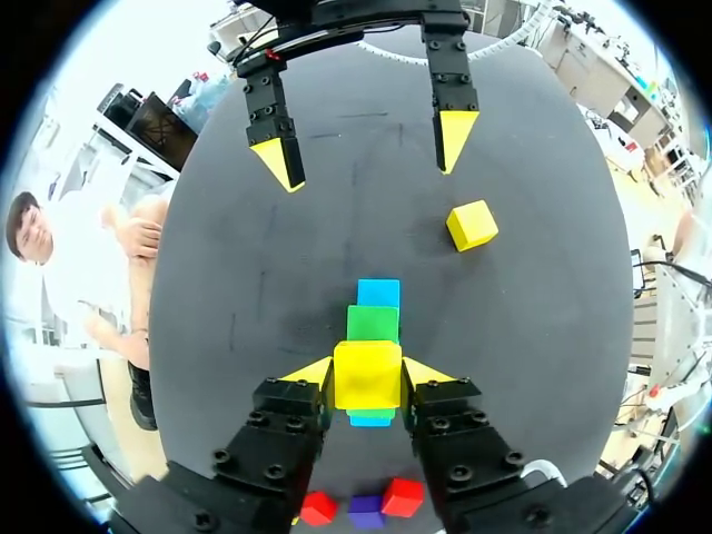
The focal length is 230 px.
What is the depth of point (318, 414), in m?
0.07
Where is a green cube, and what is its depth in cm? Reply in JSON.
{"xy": [369, 323], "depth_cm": 13.5}
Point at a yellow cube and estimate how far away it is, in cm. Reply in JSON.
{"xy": [471, 221], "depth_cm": 16.8}
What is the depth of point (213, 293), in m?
0.22
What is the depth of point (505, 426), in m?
0.16
